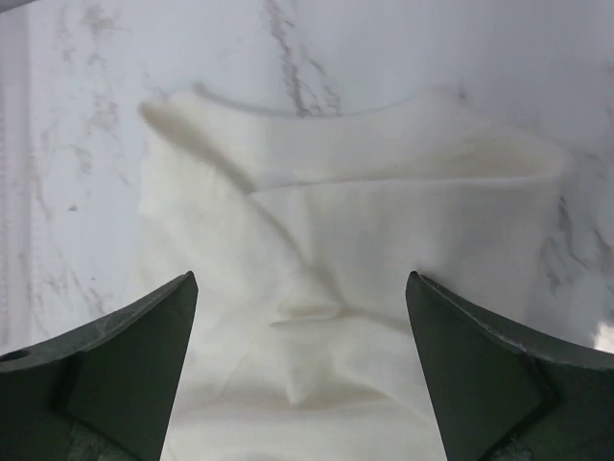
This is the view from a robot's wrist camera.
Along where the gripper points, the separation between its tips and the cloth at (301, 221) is forty-nine millimetres.
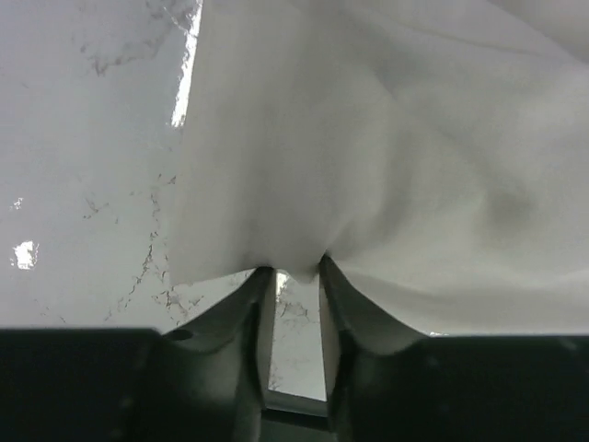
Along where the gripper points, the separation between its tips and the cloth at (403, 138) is sixteen millimetres.
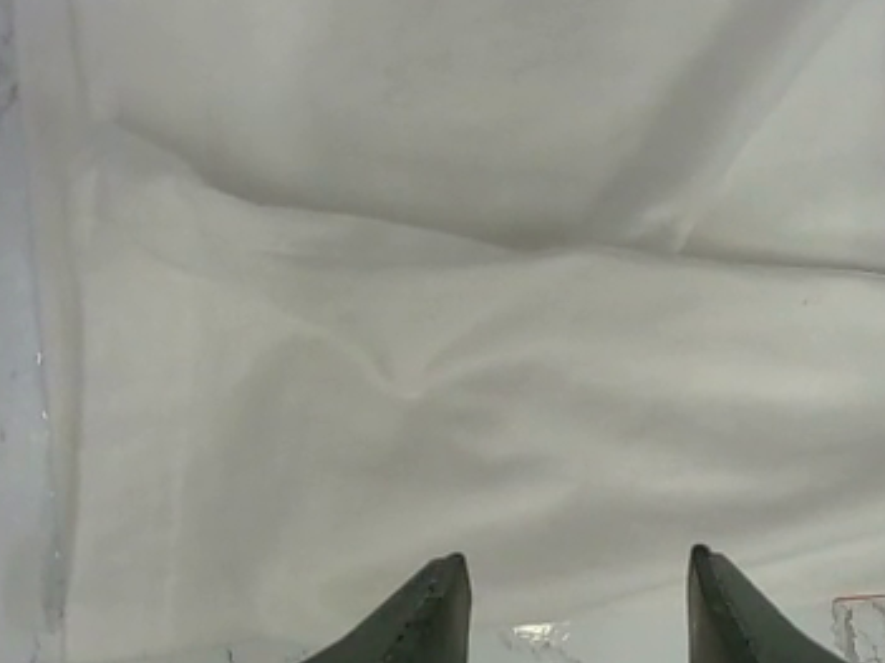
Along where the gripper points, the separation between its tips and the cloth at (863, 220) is one hundred fifty-nine millimetres.
